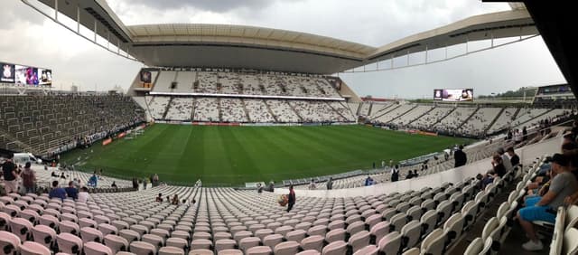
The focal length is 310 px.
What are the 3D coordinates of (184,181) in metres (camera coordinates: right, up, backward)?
(-7.42, -3.82, -21.86)

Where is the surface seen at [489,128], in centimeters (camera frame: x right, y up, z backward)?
(3160, -21, -4831)

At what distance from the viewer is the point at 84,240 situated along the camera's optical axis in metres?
4.77

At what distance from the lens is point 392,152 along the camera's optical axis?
3384cm

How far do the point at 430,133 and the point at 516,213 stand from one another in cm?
5096

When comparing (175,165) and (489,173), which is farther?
(175,165)

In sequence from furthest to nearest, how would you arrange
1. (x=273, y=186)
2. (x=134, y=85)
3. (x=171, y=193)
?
1. (x=134, y=85)
2. (x=273, y=186)
3. (x=171, y=193)

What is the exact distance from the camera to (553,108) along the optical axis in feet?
152

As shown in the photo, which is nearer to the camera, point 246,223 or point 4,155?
point 246,223

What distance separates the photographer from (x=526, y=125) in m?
44.4

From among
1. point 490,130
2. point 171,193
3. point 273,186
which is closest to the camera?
point 171,193

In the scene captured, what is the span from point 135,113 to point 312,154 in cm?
3600

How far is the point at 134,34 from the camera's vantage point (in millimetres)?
50312

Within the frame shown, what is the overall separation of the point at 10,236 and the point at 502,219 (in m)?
5.94

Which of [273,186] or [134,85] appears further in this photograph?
[134,85]

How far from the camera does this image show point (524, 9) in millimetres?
27828

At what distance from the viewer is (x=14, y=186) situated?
883 cm

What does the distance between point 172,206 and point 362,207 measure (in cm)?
662

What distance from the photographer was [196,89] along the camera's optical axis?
69.4 meters

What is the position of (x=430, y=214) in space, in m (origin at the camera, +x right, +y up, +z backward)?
(2.15, -1.33, -4.67)

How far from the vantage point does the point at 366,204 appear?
27.9 ft

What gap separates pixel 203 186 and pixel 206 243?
16.7 m

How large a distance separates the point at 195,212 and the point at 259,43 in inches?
1938
